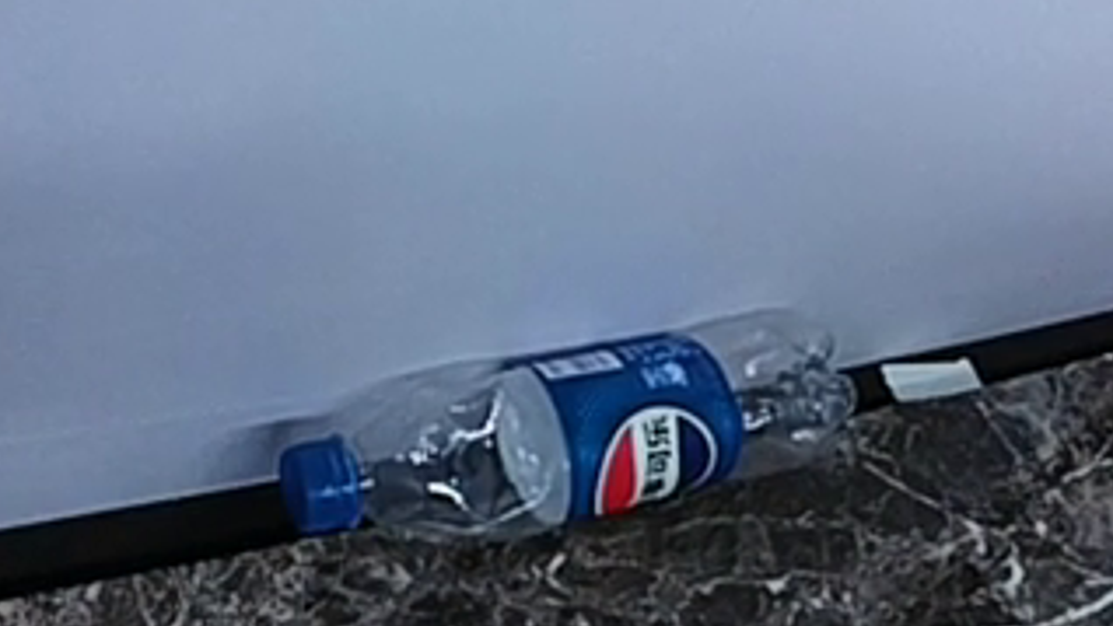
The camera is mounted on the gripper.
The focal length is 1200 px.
To get the white barcode sliding away from the blue cap near [323, 491], which side of it do I hit, left or right, camera view?
A. right B. left
B
To centre the blue cap near [323, 491], which direction would be productive to pan, left or right?
A. right B. left
B
